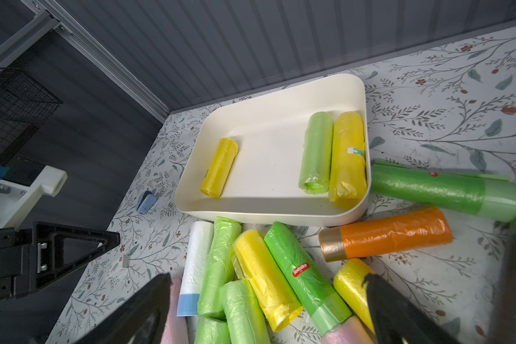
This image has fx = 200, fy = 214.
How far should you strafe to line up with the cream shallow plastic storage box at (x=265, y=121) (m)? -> left: 0.014 metres
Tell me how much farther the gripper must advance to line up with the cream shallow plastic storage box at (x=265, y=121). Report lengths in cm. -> 42.4 centimetres
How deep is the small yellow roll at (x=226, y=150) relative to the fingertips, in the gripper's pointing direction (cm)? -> 36.8 centimetres
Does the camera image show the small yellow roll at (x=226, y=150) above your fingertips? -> yes
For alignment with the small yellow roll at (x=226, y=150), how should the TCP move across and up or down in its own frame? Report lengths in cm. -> left: 10.3 centimetres, down: 7.2 centimetres
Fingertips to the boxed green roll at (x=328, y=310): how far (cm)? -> 18.5 centimetres
